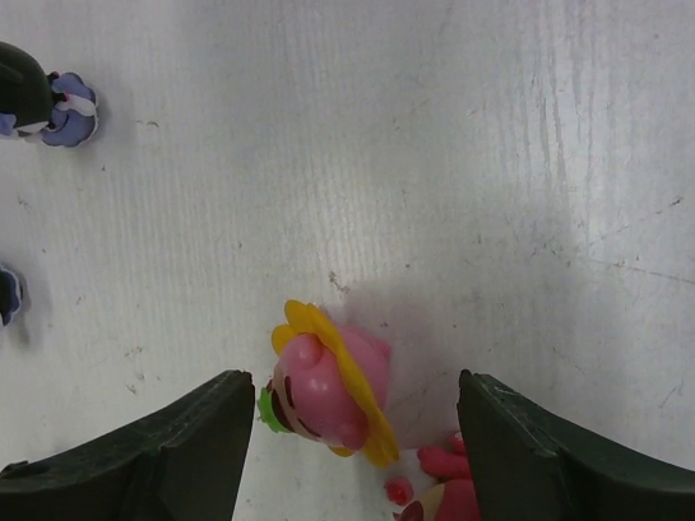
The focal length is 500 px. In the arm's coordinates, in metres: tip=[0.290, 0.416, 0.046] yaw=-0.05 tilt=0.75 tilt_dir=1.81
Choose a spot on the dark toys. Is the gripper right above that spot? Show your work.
Dark toys: at (15, 83)
Spot straight below the gripper: (347, 367)
Offset right in the image ≈ -0.117 m
Offset up in the image ≈ 0.088 m
Image right, in the arm's axes = (cos(yaw), sin(yaw)) = (cos(-0.05), sin(-0.05)) = (0.999, -0.050)
Image up, in the arm's axes = (-sin(yaw), cos(yaw)) = (0.050, 0.999)
Move = offset right × image right + offset up × image up = -0.117 × (0.999, -0.050) + 0.088 × (0.050, 0.999) = (-0.112, 0.094) m
New position = tip + move = (0.290, 0.416) + (-0.112, 0.094) = (0.178, 0.510) m
Distance to move = √((-0.112)² + 0.094²) = 0.146 m
Lined up (within 0.02 m)? 0.146 ≥ 0.02, so no
